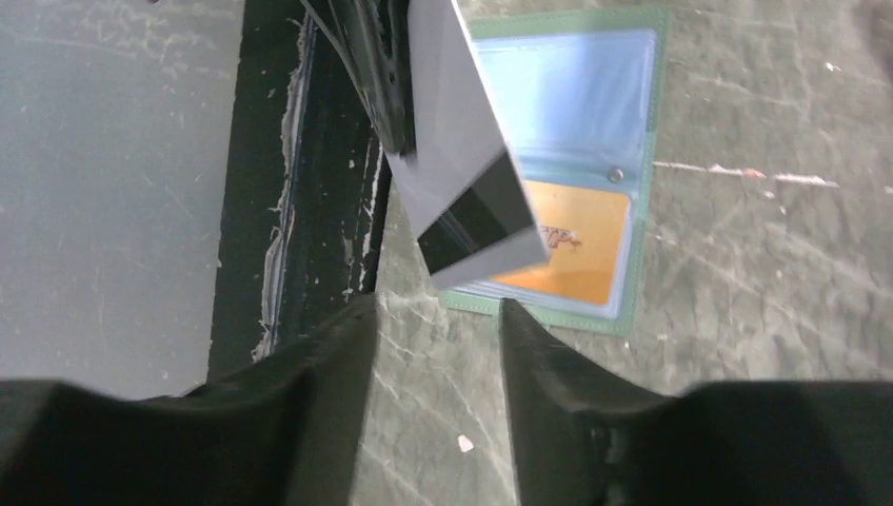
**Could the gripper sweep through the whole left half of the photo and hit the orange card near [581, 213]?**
no

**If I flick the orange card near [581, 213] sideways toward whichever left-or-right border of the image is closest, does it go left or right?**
right

